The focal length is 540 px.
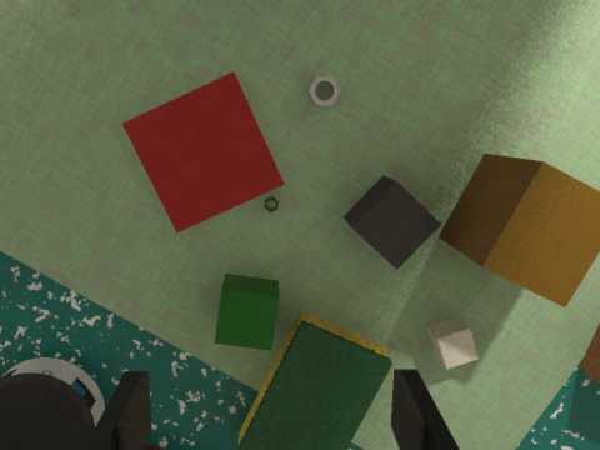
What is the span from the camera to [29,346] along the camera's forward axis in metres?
0.399

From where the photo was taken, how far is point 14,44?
358mm

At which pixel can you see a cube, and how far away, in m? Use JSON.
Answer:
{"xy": [453, 343], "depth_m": 0.390}

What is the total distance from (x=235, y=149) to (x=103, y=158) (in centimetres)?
9.4

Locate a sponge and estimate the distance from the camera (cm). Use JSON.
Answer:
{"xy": [315, 389], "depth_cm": 38.9}

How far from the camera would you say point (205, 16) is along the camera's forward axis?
36.2 cm

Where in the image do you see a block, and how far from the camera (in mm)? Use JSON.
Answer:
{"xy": [248, 311], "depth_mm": 362}

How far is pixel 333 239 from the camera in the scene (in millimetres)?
397

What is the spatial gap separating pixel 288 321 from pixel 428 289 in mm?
108

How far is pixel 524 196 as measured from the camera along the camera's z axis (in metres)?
0.313

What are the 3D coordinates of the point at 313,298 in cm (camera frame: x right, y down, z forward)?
(1.0, 5.5, 40.4)

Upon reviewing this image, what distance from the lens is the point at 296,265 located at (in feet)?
1.308

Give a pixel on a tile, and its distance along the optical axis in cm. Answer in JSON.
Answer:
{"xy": [204, 153], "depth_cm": 37.6}

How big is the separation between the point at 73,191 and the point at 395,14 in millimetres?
256

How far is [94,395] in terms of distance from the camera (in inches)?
15.45

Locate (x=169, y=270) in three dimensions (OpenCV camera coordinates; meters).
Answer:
(-0.096, 0.034, 0.393)

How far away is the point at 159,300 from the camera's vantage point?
0.397 metres

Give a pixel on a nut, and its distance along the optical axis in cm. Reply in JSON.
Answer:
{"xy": [268, 200], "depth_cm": 38.3}

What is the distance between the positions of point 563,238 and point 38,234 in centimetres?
34.7
